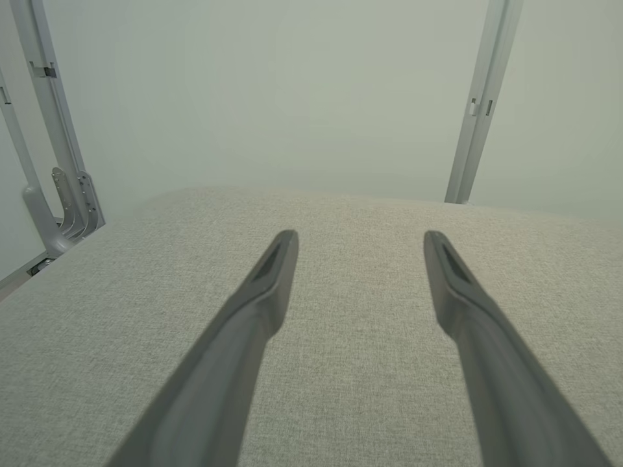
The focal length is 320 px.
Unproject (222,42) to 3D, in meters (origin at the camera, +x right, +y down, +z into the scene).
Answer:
(-0.195, -0.421, 0.704)

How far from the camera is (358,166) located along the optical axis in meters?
0.793

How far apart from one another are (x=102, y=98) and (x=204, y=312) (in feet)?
2.572

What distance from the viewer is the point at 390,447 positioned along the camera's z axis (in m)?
0.194

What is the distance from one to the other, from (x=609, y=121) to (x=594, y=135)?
0.043 meters

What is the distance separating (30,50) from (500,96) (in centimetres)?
108.7

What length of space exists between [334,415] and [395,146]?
0.665 m

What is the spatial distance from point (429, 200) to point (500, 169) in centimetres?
19.1

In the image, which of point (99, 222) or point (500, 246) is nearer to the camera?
point (500, 246)

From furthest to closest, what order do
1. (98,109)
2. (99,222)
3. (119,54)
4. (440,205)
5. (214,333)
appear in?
(99,222) → (98,109) → (119,54) → (440,205) → (214,333)

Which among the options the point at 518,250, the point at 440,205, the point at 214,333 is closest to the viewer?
the point at 214,333

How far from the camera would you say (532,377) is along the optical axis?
0.057 metres

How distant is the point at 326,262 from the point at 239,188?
10.05 inches

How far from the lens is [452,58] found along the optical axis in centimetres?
63.7

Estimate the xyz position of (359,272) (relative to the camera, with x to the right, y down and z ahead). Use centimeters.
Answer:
(5.0, 4.0, 32.3)

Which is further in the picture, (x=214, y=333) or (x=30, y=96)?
(x=30, y=96)

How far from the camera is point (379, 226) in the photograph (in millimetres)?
405

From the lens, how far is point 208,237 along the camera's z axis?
38.9 centimetres

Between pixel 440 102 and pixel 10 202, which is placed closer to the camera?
pixel 440 102

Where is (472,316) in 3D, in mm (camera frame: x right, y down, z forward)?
(39, 20, 73)

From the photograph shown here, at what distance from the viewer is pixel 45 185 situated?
896 millimetres

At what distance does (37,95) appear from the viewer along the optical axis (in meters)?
0.813

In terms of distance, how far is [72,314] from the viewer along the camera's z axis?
0.959 feet
